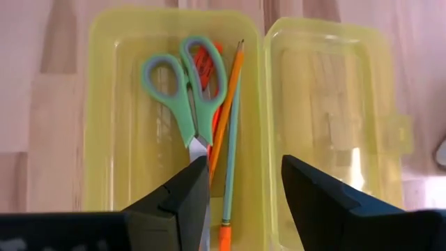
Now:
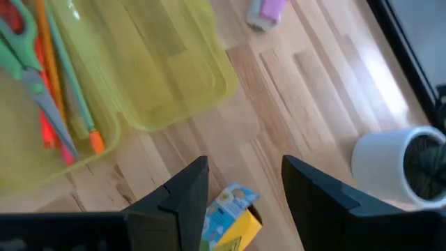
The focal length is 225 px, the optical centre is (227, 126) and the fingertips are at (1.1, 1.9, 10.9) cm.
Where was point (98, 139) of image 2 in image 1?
[228, 236]
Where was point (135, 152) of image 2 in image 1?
out of view
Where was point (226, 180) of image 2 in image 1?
out of view
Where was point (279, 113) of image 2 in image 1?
out of view
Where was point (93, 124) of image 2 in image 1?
[229, 218]
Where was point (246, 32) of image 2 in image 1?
[427, 170]
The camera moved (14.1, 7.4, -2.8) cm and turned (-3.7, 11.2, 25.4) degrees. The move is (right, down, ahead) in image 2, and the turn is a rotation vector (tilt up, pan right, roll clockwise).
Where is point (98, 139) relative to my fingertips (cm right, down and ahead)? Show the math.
Match in image 1: (228, 236)
Lens distortion: small
Without the rotation = (228, 236) rotated by (3.7, -11.2, -25.4) degrees = (229, 218)
Shift in x = 229 − 98 = 131 px
Pixels from centre = 229 − 227 = 2 px
Depth = (focal length × move right − pixels from centre × move ahead) / shift = (225 × 14.1 − 2 × (-2.8)) / 131 = (3172.5 − (-5.6)) / 131 = 3178.1 / 131 = 24.3 cm
Right of the camera = (x − centre x) × depth / focal length = (98 − 227) × 24.3 / 225 = -13.9 cm
Down from the camera = (y − centre y) × depth / focal length = (139 − 126) × 24.3 / 225 = 1.4 cm
Offset = (right, down, depth) − fingertips = (-13.9, 1.4, 24.3) − (1.1, 1.9, 10.9) = (-15.0, -0.5, 13.4) cm
Would closing now pinch that exact spot? no
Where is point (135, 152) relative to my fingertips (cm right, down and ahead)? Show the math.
Match in image 1: out of view, so can't triangulate
Depth by eye ≈ 25.8 cm
Right of the camera = (x − centre x) × depth / focal length = (135 − 227) × 25.8 / 225 = -10.5 cm
Down from the camera = (y − centre y) × depth / focal length = (152 − 126) × 25.8 / 225 = 3.0 cm
Offset = (right, down, depth) − fingertips = (-10.5, 3.0, 25.8) − (1.1, 1.9, 10.9) = (-11.6, 1.1, 14.9) cm
Would closing now pinch that exact spot? no
